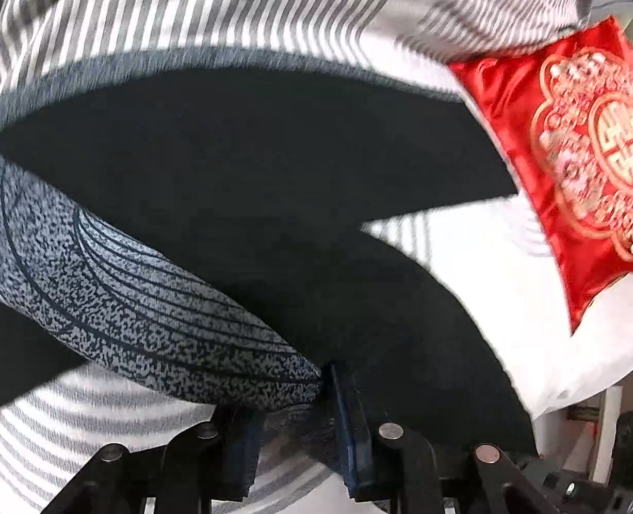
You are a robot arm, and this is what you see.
Seen from the camera, the spot at (369,450) lies at a depth of 7.3 centimetres.
Relative to the camera, the spot at (140,426) sits at a depth of 10.8 centimetres.
The spot at (465,470) lies at roughly 6.4 centimetres from the camera.
Depth comparison of the spot at (506,145) and the spot at (85,123): the farther is the spot at (506,145).
As the crow flies, the spot at (465,470) to the spot at (506,145) is 40.4 centimetres.
Comparing how far the spot at (409,72) and the spot at (341,380) are from the camera, the nearer is the spot at (341,380).
